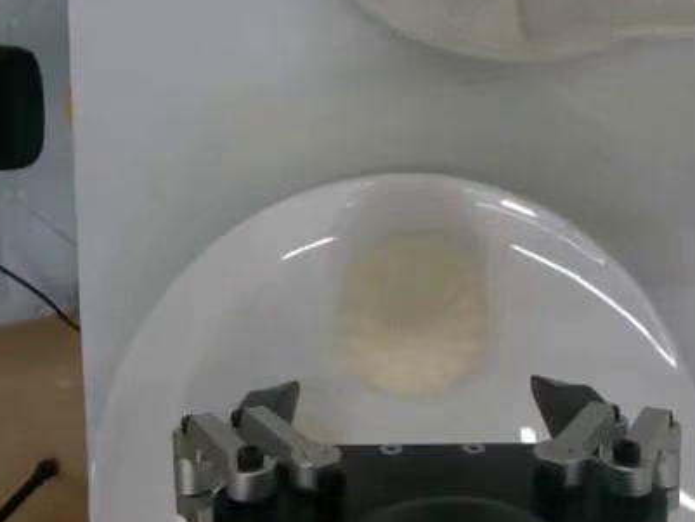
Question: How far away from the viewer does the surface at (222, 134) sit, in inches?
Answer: Roughly 12.6 in

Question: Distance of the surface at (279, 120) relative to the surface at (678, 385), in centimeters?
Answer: Roughly 26.0 cm

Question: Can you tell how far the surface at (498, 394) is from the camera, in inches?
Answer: Roughly 12.1 in

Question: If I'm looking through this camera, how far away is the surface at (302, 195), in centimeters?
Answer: Roughly 28.9 cm

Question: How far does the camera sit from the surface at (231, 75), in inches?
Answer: Roughly 12.6 in

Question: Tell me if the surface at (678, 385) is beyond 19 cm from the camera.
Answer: Yes

